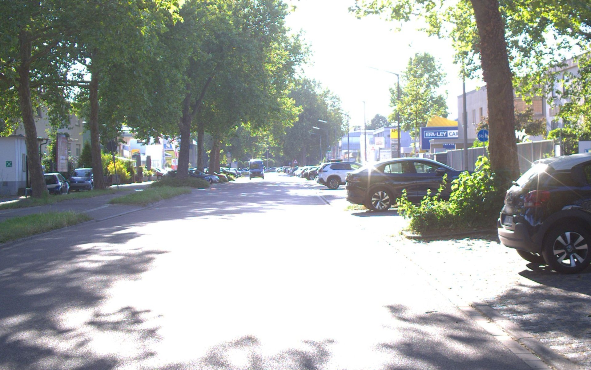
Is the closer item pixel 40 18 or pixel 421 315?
pixel 421 315

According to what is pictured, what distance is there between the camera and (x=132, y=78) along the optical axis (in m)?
54.6

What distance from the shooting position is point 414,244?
19.1m

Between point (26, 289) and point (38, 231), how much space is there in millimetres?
10865

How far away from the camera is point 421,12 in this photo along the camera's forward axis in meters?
25.5

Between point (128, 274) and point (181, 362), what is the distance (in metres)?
6.49

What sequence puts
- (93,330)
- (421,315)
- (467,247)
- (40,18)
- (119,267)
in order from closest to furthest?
(93,330)
(421,315)
(119,267)
(467,247)
(40,18)

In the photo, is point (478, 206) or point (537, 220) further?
point (478, 206)

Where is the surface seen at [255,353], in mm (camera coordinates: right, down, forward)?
(-296, 1324, 8181)

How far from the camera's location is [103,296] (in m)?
11.8

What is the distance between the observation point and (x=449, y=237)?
767 inches

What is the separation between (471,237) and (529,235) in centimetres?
623

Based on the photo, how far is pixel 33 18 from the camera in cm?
4004

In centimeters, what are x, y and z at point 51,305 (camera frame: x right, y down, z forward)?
(-253, 129, 1103)

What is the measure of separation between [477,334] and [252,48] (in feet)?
229

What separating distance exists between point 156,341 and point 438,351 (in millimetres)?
2284

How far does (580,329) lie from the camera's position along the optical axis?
9.14 m

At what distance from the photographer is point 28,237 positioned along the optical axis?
880 inches

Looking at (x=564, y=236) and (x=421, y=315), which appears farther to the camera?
(x=564, y=236)

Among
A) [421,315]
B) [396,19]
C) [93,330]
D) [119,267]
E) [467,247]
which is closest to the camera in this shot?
[93,330]

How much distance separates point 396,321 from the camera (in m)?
9.98

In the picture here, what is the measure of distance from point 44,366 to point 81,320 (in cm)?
223

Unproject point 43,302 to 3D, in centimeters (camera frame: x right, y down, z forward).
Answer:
(-272, 131, 1147)
